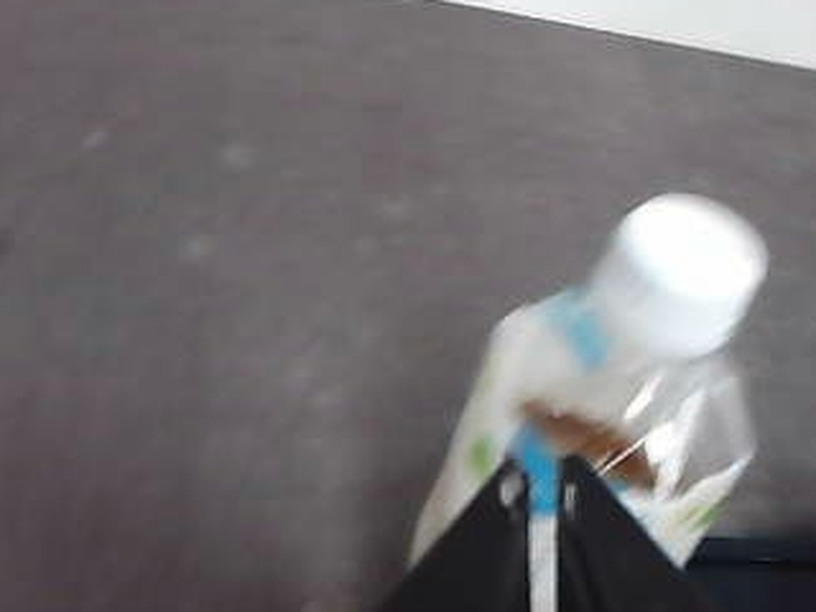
gripper translation to the tray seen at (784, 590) ... 93 mm right; 228 mm down; 272 mm forward
the white cap along-axis offset from the gripper tips ... 105 mm
axial distance tip to the bottle ... 110 mm
gripper lateral delta to the white cap ... 25 mm right
